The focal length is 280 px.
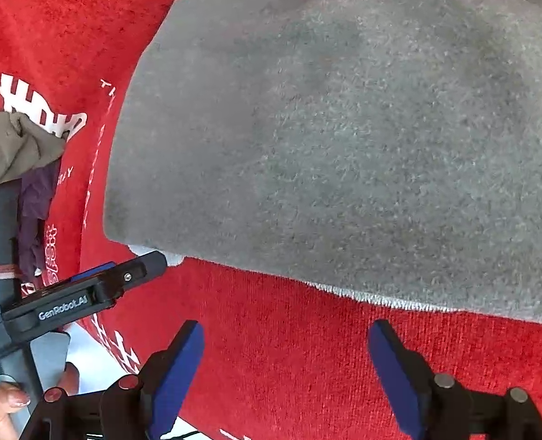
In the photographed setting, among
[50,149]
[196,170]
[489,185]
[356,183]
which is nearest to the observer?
[489,185]

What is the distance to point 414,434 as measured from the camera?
5.6 centimetres

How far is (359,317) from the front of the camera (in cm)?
14.7

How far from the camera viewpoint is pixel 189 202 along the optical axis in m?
0.213

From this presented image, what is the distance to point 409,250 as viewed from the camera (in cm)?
11.9

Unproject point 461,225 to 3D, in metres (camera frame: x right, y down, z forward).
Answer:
(0.084, 0.001, 0.105)

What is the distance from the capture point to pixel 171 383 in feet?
0.252

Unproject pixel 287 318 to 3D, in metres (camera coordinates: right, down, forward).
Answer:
(0.011, 0.064, 0.176)

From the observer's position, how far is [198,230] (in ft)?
0.674

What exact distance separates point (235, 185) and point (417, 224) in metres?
0.118

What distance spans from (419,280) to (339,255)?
43mm

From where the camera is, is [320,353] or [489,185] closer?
[489,185]

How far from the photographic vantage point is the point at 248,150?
0.185m

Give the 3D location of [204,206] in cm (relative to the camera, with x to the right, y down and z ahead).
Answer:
(-4.9, -1.0, 20.4)

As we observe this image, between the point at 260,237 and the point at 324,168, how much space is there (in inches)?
2.21

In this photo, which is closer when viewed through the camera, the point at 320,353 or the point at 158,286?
the point at 320,353

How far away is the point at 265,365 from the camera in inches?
7.14

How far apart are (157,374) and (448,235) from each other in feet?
0.419

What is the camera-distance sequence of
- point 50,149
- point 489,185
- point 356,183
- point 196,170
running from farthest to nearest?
point 50,149, point 196,170, point 356,183, point 489,185

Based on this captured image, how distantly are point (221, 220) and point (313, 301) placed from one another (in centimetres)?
8.2

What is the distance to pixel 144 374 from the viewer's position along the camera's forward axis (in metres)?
0.075

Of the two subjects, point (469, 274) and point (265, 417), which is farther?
point (265, 417)
